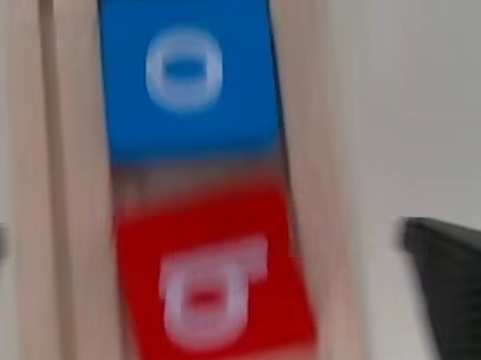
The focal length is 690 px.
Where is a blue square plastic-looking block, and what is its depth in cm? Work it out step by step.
Location: (190, 79)
Edge pixels: (103, 77), (273, 66)
Span in the image = √((273 − 103)² + (77 − 66)²) = 170 px
True span ≈ 2.9 cm
Distance = focal length × true span / span in the image = 690 × 2.9 / 170 = 11.8 cm
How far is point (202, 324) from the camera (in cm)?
11.1
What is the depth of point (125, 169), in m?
0.12
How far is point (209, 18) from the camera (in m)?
0.12
